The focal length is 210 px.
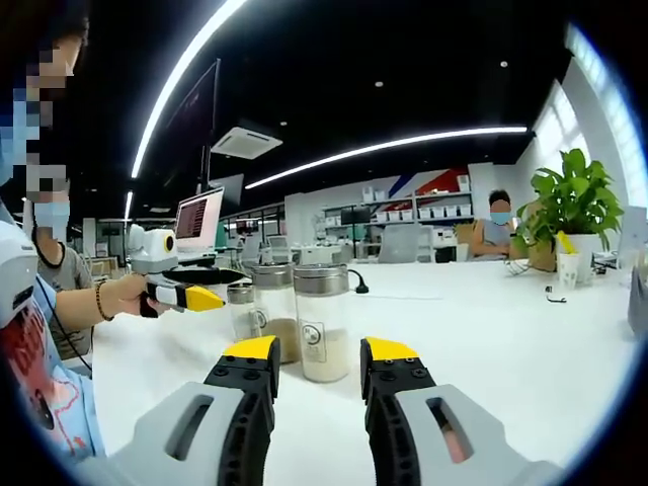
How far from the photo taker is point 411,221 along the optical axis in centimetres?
490.0

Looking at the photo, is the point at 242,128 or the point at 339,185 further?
the point at 339,185

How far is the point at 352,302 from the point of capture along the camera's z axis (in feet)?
1.575

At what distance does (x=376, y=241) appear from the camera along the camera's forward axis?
5509 millimetres

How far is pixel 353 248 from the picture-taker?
4.173m

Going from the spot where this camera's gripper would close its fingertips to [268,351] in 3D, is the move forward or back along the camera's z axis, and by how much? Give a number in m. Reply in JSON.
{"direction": "back", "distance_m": 0.041}

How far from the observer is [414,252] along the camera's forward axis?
176.2 cm

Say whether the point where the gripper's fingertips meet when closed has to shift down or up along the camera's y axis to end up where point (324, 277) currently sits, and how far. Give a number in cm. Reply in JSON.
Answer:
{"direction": "up", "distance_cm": 2.4}

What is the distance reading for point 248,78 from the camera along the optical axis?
178.5 cm

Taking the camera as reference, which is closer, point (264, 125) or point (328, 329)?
point (328, 329)

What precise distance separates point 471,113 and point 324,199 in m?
4.017

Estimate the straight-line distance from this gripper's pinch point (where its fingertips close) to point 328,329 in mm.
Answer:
65

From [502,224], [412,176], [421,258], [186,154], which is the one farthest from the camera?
[412,176]

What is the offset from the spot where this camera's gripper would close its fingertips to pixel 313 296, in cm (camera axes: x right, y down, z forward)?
(-2.0, -0.6, 6.2)

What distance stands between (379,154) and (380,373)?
4.901 metres

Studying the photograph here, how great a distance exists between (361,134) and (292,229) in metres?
2.917

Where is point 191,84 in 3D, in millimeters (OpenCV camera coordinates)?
(-1517, -1831, 1611)

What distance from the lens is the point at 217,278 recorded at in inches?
11.47

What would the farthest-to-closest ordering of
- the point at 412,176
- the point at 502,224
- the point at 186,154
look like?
the point at 412,176 → the point at 502,224 → the point at 186,154

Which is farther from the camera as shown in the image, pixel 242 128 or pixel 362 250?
pixel 362 250

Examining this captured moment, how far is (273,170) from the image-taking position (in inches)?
185.24

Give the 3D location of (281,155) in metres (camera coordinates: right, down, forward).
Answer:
(-0.823, -1.760, 4.035)

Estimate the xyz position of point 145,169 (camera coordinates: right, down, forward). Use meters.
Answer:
(-3.693, -1.512, 3.108)

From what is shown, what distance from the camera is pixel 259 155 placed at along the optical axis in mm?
3625

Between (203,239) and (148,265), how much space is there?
522mm

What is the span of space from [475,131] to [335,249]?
11.212ft

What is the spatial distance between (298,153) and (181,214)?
11.879 ft
